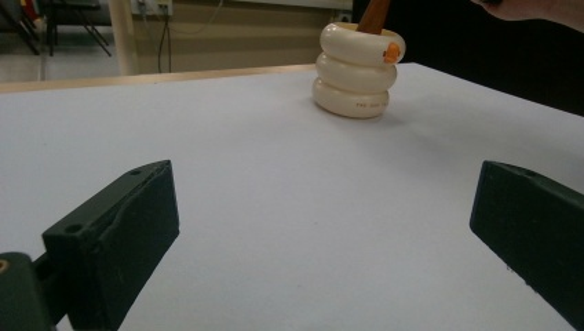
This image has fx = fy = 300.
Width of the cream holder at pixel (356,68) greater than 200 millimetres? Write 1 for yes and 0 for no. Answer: 0
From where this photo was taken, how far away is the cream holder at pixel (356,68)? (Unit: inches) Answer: 13.5 inches
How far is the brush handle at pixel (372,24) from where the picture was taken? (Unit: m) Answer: 0.347 metres
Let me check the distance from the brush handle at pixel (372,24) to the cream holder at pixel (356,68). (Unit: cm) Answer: 5.8 centimetres
